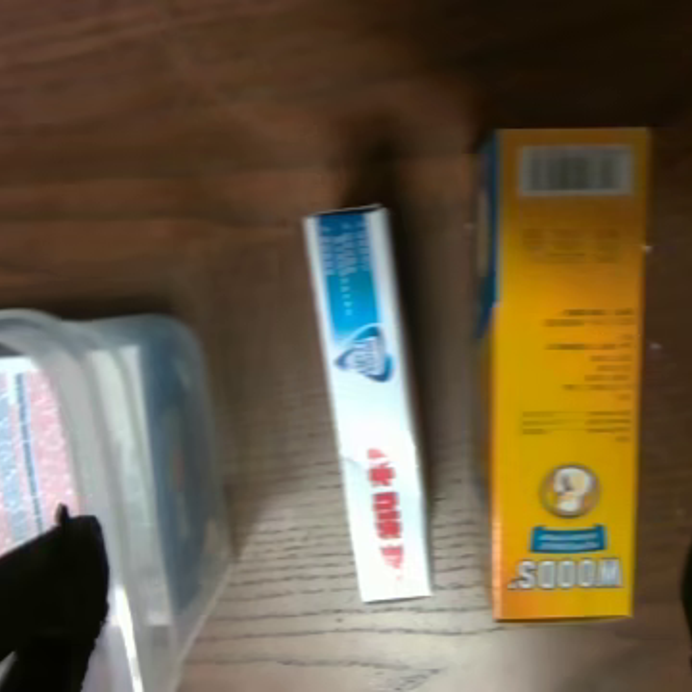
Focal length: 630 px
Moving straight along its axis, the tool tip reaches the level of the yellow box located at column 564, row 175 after 3.8in.
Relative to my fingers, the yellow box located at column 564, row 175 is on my right.
